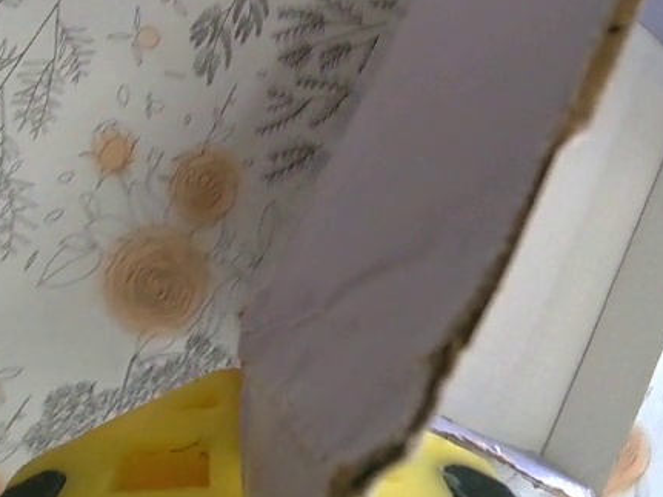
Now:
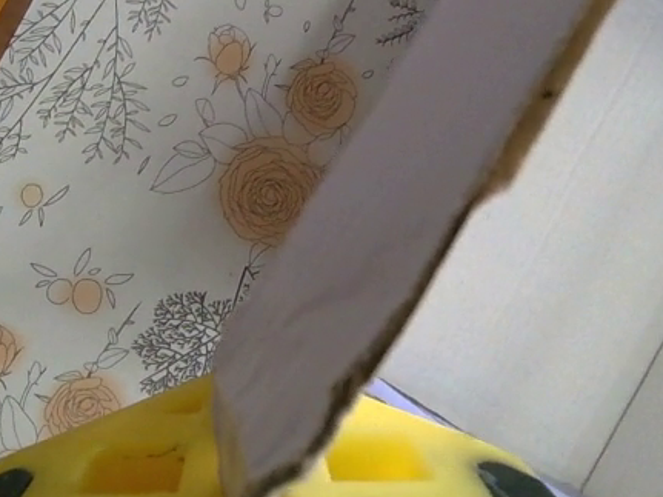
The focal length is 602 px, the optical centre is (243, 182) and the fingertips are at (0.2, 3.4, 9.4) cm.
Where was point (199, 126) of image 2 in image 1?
[85, 220]
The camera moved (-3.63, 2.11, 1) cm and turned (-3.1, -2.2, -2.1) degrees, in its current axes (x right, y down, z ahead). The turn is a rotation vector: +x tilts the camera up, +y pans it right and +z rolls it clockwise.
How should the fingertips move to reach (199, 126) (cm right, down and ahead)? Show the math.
Match in image 1: (85, 220)
Lens distortion: small
Corrected for the turn = (85, 220) rotated by (3.1, 2.2, 2.1) degrees = (109, 182)
Parallax in x = 109 − 199 = -90 px
Pixels from centre = 109 − 243 = -134 px
Depth = (focal length × move right − pixels from centre × move ahead) / parallax = (602 × (-3.63) − (-134) × 1) / (-90) = (-2185.26 − (-134)) / (-90) = -2051.26 / (-90) = 22.8 cm
Right of the camera = (x − centre x) × depth / focal length = (199 − 243) × 22.8 / 602 = -1.7 cm
Down from the camera = (y − centre y) × depth / focal length = (126 − 182) × 22.8 / 602 = -2.1 cm
Offset = (right, down, depth) − fingertips = (-1.7, -2.1, 22.8) − (0.2, 3.4, 9.4) = (-1.9, -5.5, 13.4) cm
Between the fingers? no
